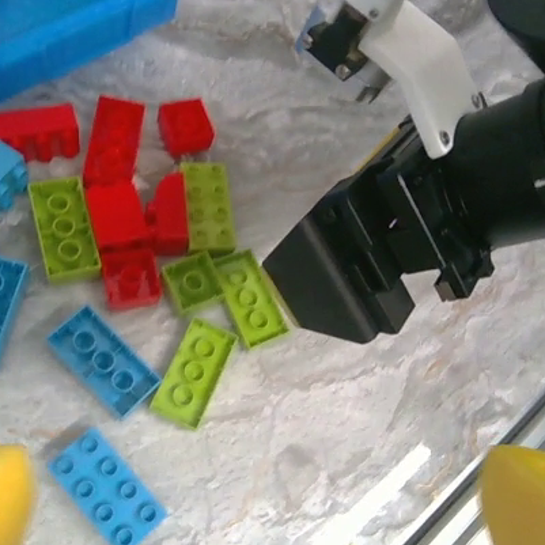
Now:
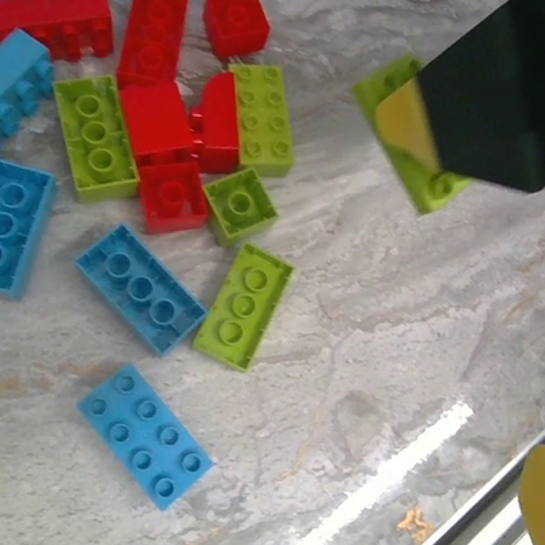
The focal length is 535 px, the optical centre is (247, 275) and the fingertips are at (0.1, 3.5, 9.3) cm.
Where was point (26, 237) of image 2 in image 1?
[3, 318]
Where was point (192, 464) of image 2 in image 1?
[149, 514]
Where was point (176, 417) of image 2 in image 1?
[134, 473]
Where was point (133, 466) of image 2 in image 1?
[97, 519]
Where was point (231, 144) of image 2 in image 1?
[181, 232]
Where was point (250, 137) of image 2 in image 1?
[198, 226]
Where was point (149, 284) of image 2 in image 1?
[111, 356]
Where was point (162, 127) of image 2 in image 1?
[121, 221]
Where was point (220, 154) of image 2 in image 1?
[172, 241]
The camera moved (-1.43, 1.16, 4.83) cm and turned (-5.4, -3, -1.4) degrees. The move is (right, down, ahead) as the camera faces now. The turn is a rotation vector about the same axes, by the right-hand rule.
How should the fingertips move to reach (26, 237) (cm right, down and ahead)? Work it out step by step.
Match in image 1: (3, 318)
Lens distortion: small
With the camera's turn undone = (3, 318) rotated by (5.4, 3, 1.4) degrees = (36, 262)
Shift in y = 262 - 237 = 25 px
Pixels from centre = 262 - 275 = -13 px
Depth = (focal length × move down - pixels from centre × move ahead) / shift = (535 × 1.16 - (-13) × 4.83) / 25 = (620.6 - (-62.79)) / 25 = 683.39 / 25 = 27.3 cm
Right of the camera = (x - centre x) × depth / focal length = (26 - 247) × 27.3 / 535 = -11.3 cm
Down from the camera = (y - centre y) × depth / focal length = (237 - 275) × 27.3 / 535 = -1.9 cm
From the fingertips = (right, down, depth) - fingertips = (-11.3, -1.9, 27.3) - (0.1, 3.5, 9.3) = (-11.4, -5.4, 18.0) cm
Would closing now pinch that exact spot? no
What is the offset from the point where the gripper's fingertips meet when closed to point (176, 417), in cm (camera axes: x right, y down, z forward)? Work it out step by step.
Match in image 1: (134, 473)
Lens distortion: small
With the camera's turn undone = (134, 473) rotated by (5.4, 3, 1.4) degrees = (162, 414)
Shift in x = 162 - 176 = -14 px
Pixels from centre = 162 - 247 = -85 px
Depth = (focal length × move right - pixels from centre × move ahead) / shift = (535 × (-1.43) - (-85) × 4.83) / (-14) = (-765.05 - (-410.55)) / (-14) = -354.5 / (-14) = 25.3 cm
Right of the camera = (x - centre x) × depth / focal length = (176 - 247) × 25.3 / 535 = -3.4 cm
Down from the camera = (y - centre y) × depth / focal length = (417 - 275) × 25.3 / 535 = 6.7 cm
From the fingertips = (right, down, depth) - fingertips = (-3.4, 6.7, 25.3) - (0.1, 3.5, 9.3) = (-3.5, 3.2, 16.0) cm
Would closing now pinch that exact spot? no
